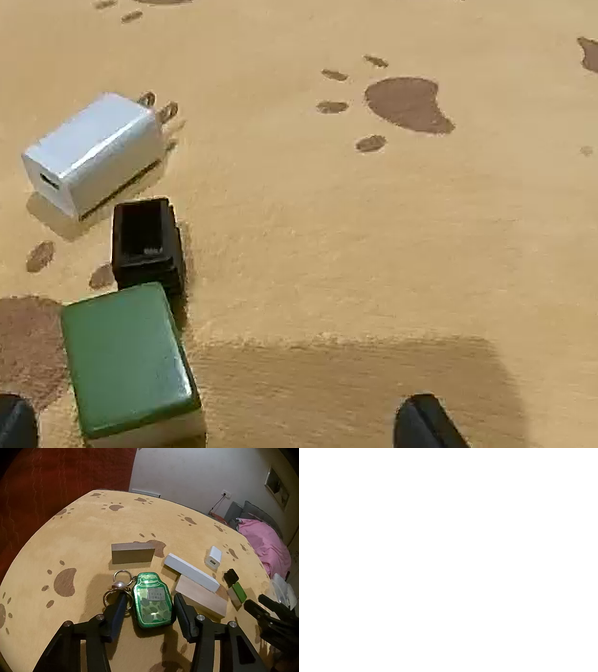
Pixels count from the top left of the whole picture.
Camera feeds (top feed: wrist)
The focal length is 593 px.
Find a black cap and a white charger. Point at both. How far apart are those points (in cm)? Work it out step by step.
Black cap: at (149, 241), depth ~ 16.3 cm
White charger: at (96, 151), depth ~ 19.2 cm
Gap across the image ~ 3.7 cm
Depth gap = 19.2 - 16.3 = 2.9 cm
Straight-line distance = sqrt(gap across the image**2 + depth gap**2) = sqrt(3.7**2 + 2.9**2) = 4.7 cm
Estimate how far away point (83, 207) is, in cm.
19.6
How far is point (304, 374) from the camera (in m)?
0.16
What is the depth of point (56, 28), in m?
0.30
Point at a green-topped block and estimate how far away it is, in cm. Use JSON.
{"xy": [131, 362], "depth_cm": 14.0}
